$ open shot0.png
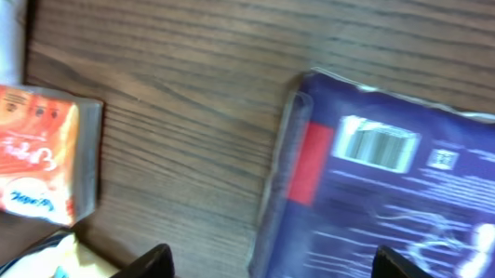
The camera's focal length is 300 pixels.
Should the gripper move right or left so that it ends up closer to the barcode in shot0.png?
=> Right.
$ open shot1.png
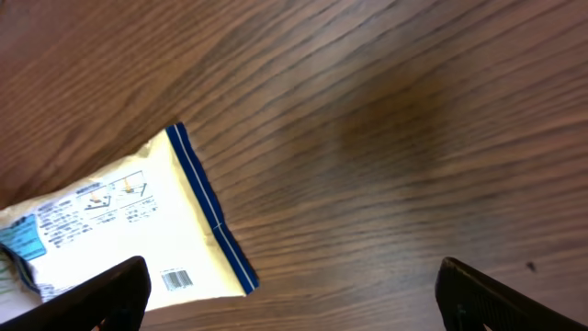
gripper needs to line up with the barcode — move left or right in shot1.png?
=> Left.
